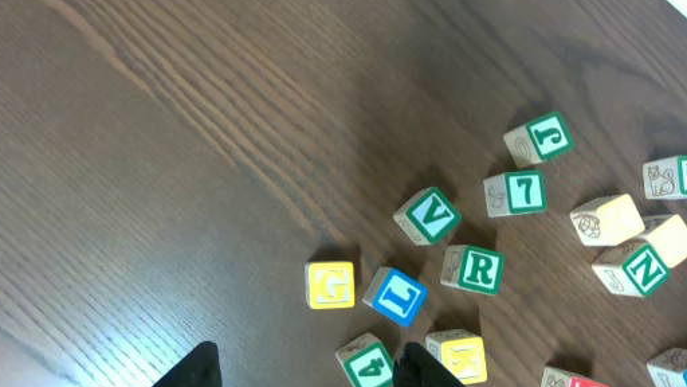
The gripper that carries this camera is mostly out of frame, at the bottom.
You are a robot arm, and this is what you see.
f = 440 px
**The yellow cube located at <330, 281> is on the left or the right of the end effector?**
right

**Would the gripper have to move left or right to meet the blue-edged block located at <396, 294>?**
right

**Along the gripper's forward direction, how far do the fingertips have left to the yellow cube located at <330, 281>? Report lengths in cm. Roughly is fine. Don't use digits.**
seventeen centimetres

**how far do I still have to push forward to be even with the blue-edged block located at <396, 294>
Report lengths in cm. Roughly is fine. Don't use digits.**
seventeen centimetres

